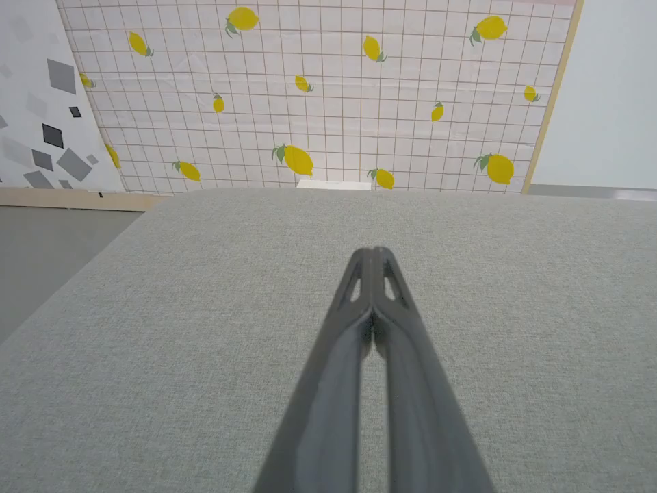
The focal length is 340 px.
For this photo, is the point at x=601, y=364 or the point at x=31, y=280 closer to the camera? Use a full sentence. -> In this photo, of the point at x=601, y=364 and the point at x=31, y=280, the one closer to the camera is the point at x=601, y=364.
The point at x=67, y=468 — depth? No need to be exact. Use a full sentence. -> Seen from the camera, the point at x=67, y=468 lies at a depth of 9 in.
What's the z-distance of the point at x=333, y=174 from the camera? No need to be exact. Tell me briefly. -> The depth of the point at x=333, y=174 is 40 in.
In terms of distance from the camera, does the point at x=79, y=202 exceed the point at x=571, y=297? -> Yes
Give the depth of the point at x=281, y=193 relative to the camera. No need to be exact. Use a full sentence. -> Measured from the camera, the point at x=281, y=193 is 19 in away.
